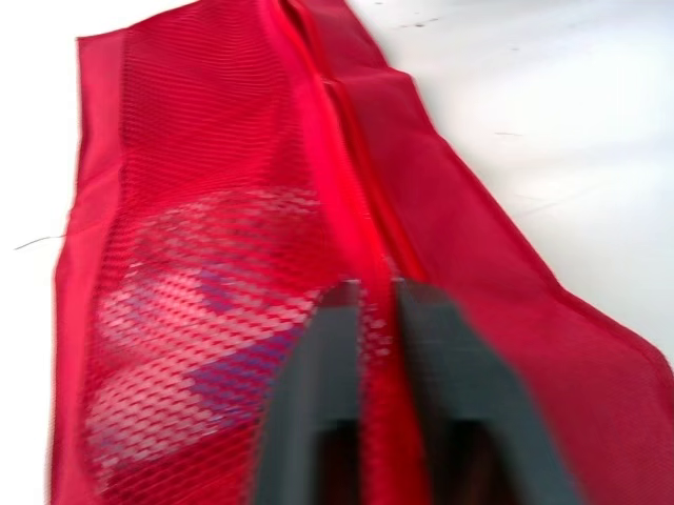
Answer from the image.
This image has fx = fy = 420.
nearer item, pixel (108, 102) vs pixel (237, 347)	Pixel (237, 347)
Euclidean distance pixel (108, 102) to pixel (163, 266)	4.4 inches
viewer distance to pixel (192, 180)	6.3 inches
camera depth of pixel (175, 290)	5.0 inches
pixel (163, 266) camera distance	5.4 inches
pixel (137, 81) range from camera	7.9 inches
